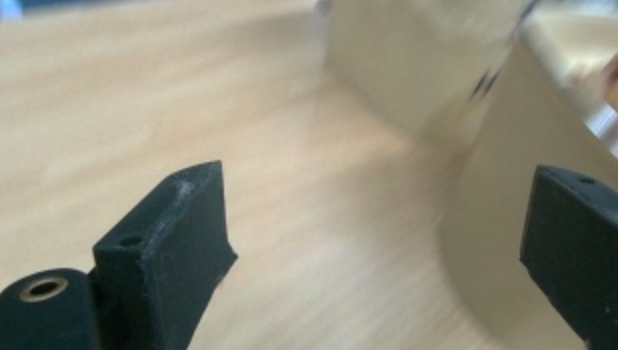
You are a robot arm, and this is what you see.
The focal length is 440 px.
Q: Need depth of the surface at column 281, row 215 from the camera. Tell me briefly.
A: I'd say 25.8 centimeters.
Q: Can you tell how far the surface at column 505, row 233 is from the camera? Tell me briefly.
A: About 19.2 centimeters from the camera.
Q: Say how far the surface at column 187, row 165 is from the surface at column 509, row 107. Tell me briefly.
A: It's about 19.0 centimeters.
Q: Would you say the surface at column 509, row 107 or the surface at column 195, row 245 is farther from the camera? Tell me briefly.
A: The surface at column 509, row 107, it's more distant.
Q: From the camera's point of view, how much farther is the surface at column 187, row 165 than the surface at column 205, row 235? Tell me briefly.
A: Approximately 19.4 centimeters.
Q: Could you estimate how far the surface at column 363, row 131 is from the camera? Tell me briefly.
A: About 32.1 centimeters from the camera.
